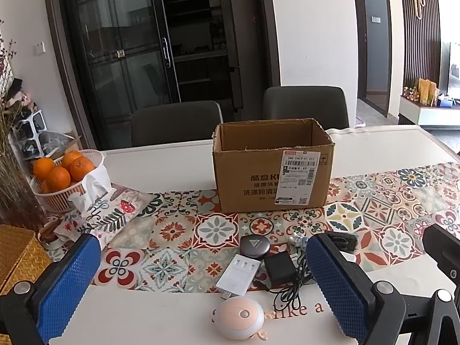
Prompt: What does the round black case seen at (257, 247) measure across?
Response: about 5.5 cm

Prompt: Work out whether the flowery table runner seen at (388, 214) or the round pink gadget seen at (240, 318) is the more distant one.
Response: the flowery table runner

